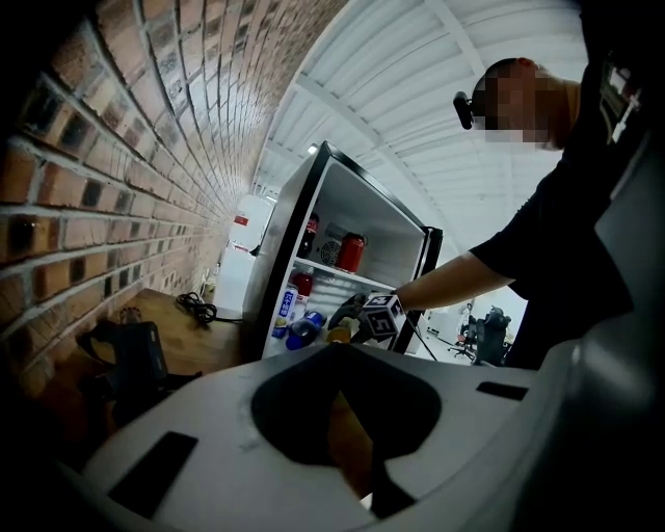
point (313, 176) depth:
9.7 inches
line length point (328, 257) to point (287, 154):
136.7 inches
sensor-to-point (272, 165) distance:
132.1 inches
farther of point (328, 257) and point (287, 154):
Point (287, 154)
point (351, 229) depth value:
21.4 inches
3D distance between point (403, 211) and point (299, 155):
138.8 inches
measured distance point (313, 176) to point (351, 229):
12.4 inches
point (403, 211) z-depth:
15.0 inches
